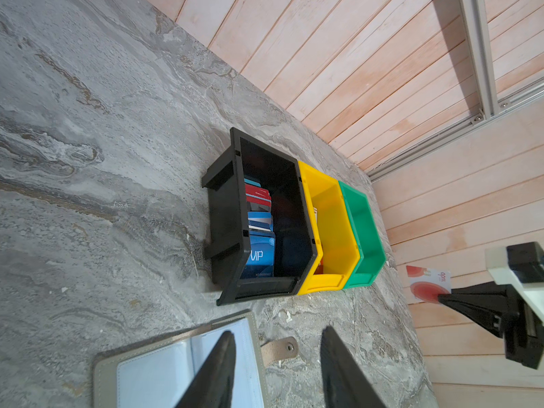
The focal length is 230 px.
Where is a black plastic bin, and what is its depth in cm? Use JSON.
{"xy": [249, 159], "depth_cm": 31.4}
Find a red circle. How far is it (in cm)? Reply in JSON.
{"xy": [425, 291], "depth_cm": 36.3}
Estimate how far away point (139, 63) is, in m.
0.31
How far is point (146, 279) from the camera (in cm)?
22.1
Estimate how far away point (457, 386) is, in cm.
62.5
